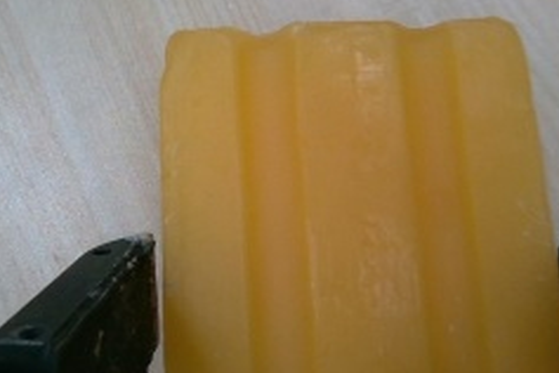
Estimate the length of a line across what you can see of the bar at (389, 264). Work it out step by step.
True size ≈ 6.4 cm
Edges: (162, 269), (558, 262)
Apparent size = √((558 - 162)² + (269 - 262)²) = 396 px
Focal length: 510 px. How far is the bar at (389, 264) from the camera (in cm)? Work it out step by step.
Depth = focal length · true size / apparent size = 510 · 6.4 / 396 = 8.2 cm
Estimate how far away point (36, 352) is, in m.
0.061
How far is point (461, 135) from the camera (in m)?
0.099
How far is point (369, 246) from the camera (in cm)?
7.9
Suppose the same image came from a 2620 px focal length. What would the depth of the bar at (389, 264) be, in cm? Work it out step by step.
Depth = focal length · true size / apparent size = 2620 · 6.4 / 396 = 42.3 cm
